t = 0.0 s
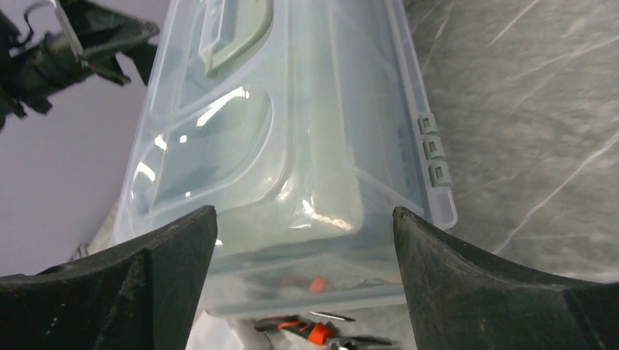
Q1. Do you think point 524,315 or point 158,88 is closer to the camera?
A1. Point 524,315.

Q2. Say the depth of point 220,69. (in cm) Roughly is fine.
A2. 23 cm.

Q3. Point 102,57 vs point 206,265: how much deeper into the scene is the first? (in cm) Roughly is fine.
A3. 21 cm.

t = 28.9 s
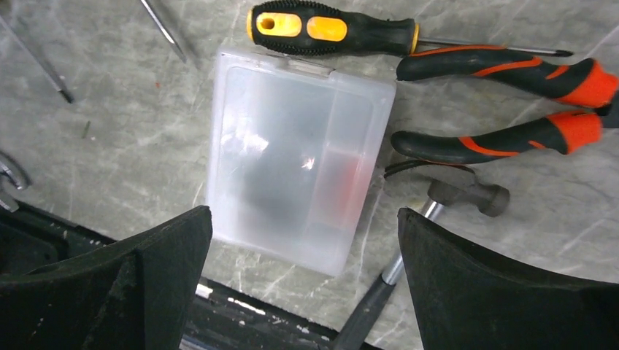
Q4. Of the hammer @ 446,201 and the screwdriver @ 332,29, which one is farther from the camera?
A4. The hammer.

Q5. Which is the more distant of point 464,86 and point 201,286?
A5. Point 201,286.

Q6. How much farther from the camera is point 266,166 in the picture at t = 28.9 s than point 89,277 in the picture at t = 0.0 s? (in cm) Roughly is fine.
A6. 10 cm.

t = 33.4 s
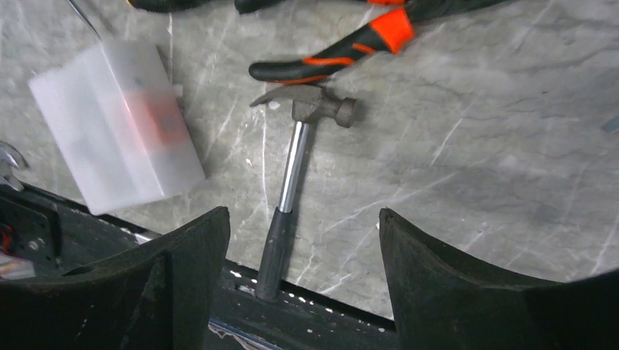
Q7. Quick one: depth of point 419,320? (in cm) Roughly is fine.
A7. 9 cm.

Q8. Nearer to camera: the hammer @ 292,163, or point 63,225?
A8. The hammer @ 292,163.

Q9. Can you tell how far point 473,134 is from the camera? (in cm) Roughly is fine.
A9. 17 cm.

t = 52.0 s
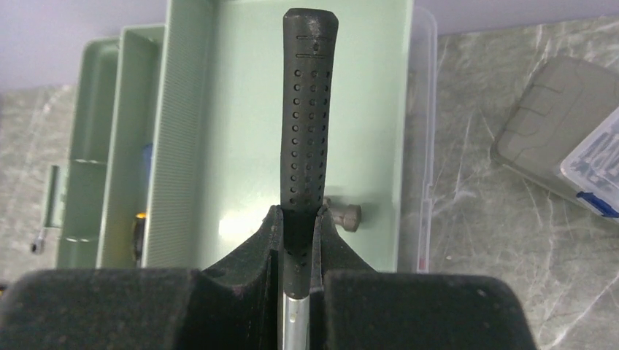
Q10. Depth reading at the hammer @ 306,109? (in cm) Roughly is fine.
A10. 11 cm.

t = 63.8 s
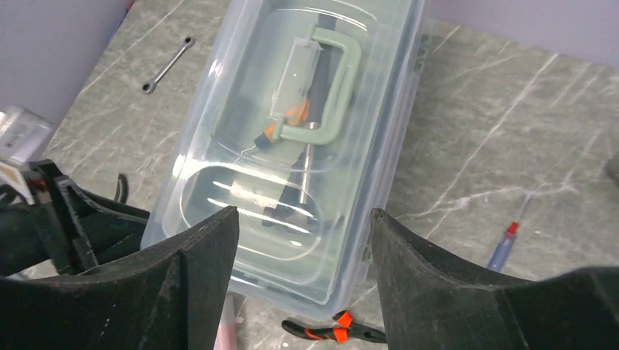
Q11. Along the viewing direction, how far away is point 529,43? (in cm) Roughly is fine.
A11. 49 cm.

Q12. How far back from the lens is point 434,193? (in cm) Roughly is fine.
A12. 47 cm.

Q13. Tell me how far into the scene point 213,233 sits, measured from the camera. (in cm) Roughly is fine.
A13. 11 cm.

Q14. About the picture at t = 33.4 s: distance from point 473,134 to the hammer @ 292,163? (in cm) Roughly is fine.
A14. 11 cm.

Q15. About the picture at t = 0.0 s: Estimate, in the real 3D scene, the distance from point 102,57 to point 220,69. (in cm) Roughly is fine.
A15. 21 cm.

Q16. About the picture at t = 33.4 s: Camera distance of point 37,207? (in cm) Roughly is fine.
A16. 32 cm.

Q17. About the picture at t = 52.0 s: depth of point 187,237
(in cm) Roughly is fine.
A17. 24 cm.

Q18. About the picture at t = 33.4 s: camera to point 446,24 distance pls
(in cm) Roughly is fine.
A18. 16 cm.

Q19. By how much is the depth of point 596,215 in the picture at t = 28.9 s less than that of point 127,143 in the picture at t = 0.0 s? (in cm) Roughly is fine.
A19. 55 cm.

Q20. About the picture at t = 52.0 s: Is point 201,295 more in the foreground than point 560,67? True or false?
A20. True.

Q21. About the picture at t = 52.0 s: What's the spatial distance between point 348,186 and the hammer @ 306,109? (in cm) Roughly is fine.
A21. 10 cm.

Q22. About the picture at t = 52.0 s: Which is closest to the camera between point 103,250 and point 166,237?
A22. Point 166,237.

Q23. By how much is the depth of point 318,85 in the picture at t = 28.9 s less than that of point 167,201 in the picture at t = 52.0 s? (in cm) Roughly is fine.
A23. 8 cm.

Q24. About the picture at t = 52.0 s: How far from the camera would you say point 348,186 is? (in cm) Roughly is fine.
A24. 21 cm.

